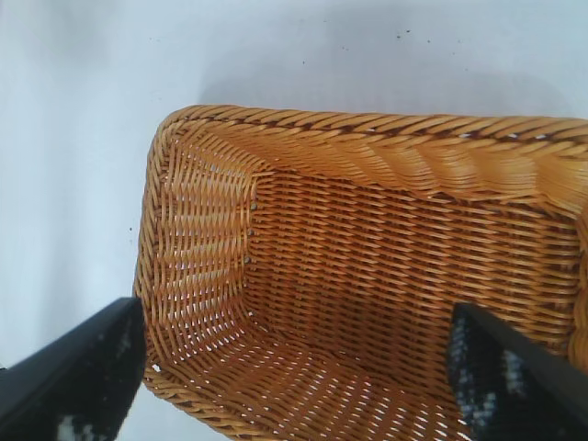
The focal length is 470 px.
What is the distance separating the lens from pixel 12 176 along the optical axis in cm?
56.4

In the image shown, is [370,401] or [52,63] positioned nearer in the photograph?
[370,401]

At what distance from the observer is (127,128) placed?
0.454 meters

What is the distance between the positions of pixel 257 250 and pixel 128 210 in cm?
16.3

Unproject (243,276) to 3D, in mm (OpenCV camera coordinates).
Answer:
(-42, 51, 362)

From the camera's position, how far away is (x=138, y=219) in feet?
1.445

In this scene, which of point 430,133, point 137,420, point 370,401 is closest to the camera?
point 430,133

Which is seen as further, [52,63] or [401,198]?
[52,63]

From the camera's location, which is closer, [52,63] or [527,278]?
[527,278]

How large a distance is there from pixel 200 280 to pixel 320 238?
0.094 metres

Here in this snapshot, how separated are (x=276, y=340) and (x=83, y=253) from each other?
0.821 feet

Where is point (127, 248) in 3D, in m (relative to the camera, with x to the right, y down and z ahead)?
(-0.160, 0.036, 0.447)

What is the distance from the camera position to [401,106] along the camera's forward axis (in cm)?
30.7

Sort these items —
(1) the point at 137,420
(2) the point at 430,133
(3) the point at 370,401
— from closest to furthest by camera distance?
(2) the point at 430,133 → (3) the point at 370,401 → (1) the point at 137,420

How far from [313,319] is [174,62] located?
25.8 centimetres

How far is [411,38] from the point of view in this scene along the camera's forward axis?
0.305m

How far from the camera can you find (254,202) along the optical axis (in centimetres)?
35.5

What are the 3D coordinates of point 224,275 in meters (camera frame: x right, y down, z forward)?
(-0.055, 0.049, 0.356)

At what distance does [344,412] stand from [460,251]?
4.58 inches

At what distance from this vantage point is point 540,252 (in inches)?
9.97

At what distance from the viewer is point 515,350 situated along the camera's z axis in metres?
0.094

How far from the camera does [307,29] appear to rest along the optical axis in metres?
0.347

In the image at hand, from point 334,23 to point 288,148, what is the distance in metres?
0.110
